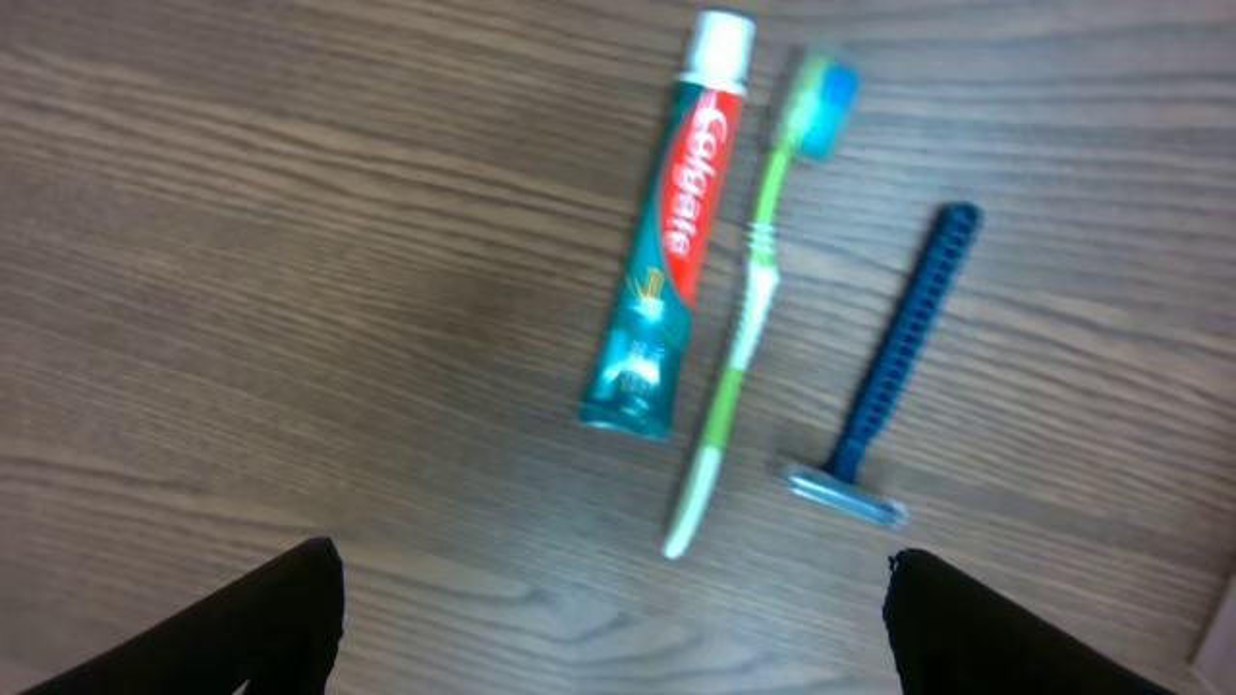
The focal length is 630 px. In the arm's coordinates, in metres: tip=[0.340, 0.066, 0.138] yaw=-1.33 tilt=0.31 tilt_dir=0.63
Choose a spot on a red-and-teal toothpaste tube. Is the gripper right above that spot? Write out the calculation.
Red-and-teal toothpaste tube: pixel (632, 387)
Spot straight below the gripper: (661, 381)
Gap right in the picture ≈ -0.011 m
Gap up in the picture ≈ -0.002 m
Picture right, in the arm's axes = (cos(yaw), sin(yaw)) = (cos(-1.33), sin(-1.33)) = (0.238, -0.971)
Picture up, in the arm's axes = (-sin(yaw), cos(yaw)) = (0.971, 0.238)
Move = gap right × picture right + gap up × picture up = -0.011 × (0.238, -0.971) + (-0.002) × (0.971, 0.238) = (-0.005, 0.010) m
New position = tip + move = (0.340, 0.066) + (-0.005, 0.010) = (0.335, 0.076) m
Length of the move = √((-0.005)² + 0.010²) = 0.011 m
Lined up (within 0.02 m)? 0.011 < 0.02, so yes
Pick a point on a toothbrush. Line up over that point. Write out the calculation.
Toothbrush: pixel (825, 85)
Spot straight below the gripper: (661, 381)
Gap right in the picture ≈ 0.050 m
Gap up in the picture ≈ 0.099 m
Picture right, in the arm's axes = (cos(yaw), sin(yaw)) = (cos(-1.33), sin(-1.33)) = (0.238, -0.971)
Picture up, in the arm's axes = (-sin(yaw), cos(yaw)) = (0.971, 0.238)
Move = gap right × picture right + gap up × picture up = 0.050 × (0.238, -0.971) + 0.099 × (0.971, 0.238) = (0.108, -0.025) m
New position = tip + move = (0.340, 0.066) + (0.108, -0.025) = (0.448, 0.041) m
Length of the move = √(0.108² + (-0.025)²) = 0.111 m
Lined up before moving (within 0.02 m)? 0.111 ≥ 0.02, so no
